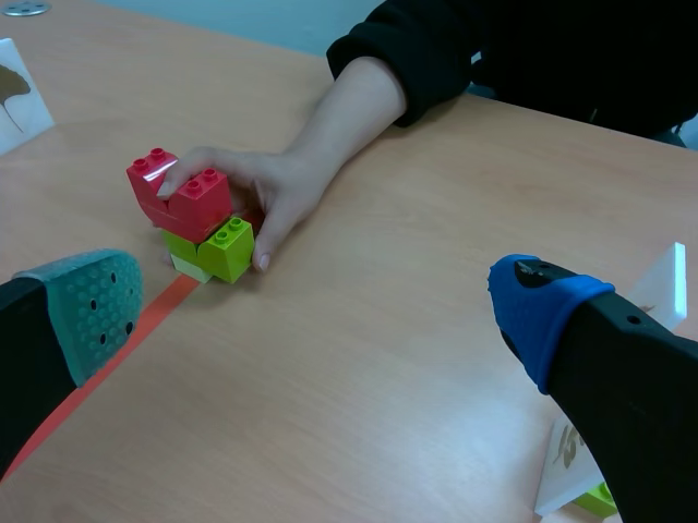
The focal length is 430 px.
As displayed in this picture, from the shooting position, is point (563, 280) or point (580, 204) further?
point (580, 204)

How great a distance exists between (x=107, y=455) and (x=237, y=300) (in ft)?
0.441

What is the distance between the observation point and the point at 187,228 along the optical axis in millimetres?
307

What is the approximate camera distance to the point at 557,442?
0.257 meters

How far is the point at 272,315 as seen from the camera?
33.4 cm

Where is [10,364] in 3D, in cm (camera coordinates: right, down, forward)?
(-6.3, 1.9, 7.6)

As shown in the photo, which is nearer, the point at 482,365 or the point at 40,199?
the point at 482,365

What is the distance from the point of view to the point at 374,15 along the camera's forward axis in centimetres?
46.7

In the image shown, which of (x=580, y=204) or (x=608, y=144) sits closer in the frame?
(x=580, y=204)

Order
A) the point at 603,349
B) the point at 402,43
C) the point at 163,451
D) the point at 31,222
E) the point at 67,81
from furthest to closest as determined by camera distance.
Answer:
1. the point at 67,81
2. the point at 402,43
3. the point at 31,222
4. the point at 163,451
5. the point at 603,349

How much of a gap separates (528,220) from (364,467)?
0.916 feet

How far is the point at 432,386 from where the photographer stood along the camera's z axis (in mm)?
298

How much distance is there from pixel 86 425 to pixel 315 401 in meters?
0.149

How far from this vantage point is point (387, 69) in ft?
1.469

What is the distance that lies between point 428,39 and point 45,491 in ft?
1.663

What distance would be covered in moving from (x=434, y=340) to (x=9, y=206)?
42.2cm

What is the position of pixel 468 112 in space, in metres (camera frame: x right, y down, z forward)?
(0.145, -0.189, 0.548)

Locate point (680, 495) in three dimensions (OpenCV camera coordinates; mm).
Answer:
(49, 36, 64)

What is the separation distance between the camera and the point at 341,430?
276mm

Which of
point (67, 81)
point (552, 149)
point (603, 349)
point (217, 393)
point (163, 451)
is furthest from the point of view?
point (67, 81)

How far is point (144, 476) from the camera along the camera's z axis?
0.254 metres

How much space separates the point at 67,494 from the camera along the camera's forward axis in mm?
246

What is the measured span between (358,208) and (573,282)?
340mm
